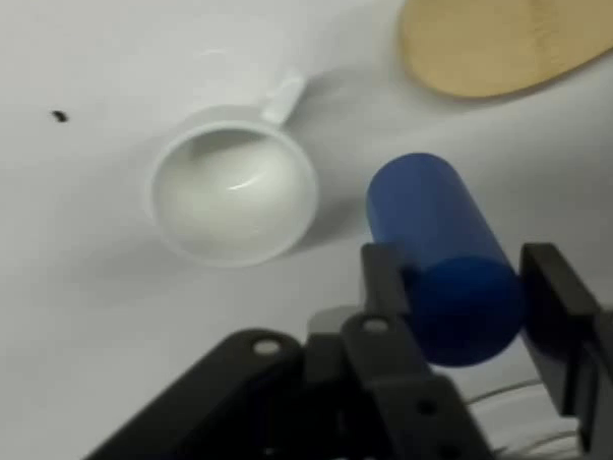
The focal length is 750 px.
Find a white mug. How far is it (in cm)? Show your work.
Location: (230, 196)
Endpoints: (152, 219), (305, 155)
Span in the image = sqrt((305 - 152)**2 + (219 - 155)**2) = 166 px
Actual span ~ 6.6 cm
Depth = focal length * actual span / span in the image = 750 * 6.6 / 166 = 29.8 cm
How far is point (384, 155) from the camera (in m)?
0.32
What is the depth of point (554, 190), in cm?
34.4
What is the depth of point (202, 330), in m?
0.36
